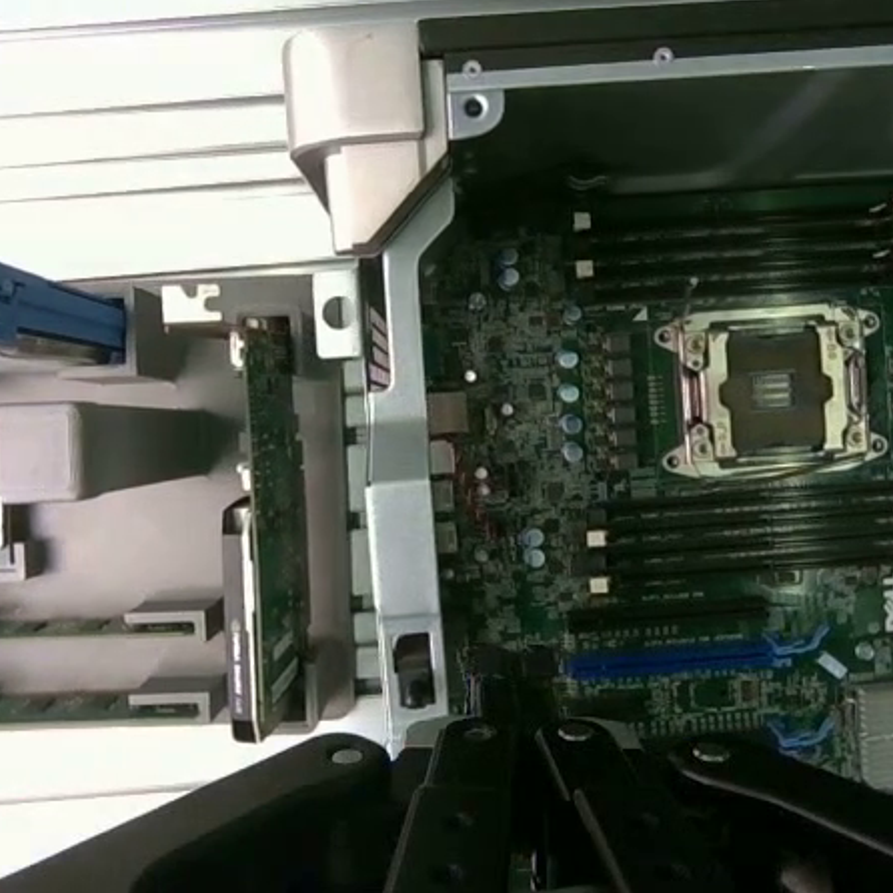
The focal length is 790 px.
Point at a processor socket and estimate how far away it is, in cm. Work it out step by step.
Location: (773, 397)
Edges: (679, 396), (865, 384)
Size in the image = sqrt((865 - 679)**2 + (396 - 384)**2) = 186 px
Real size ~ 8.4 cm
Distance from the camera = focal length * real size / size in the image = 790 * 8.4 / 186 = 35.7 cm
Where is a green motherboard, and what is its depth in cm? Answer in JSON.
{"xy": [823, 581], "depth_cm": 35.5}
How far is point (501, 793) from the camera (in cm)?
9.0
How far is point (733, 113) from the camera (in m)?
0.257
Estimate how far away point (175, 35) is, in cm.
36.8
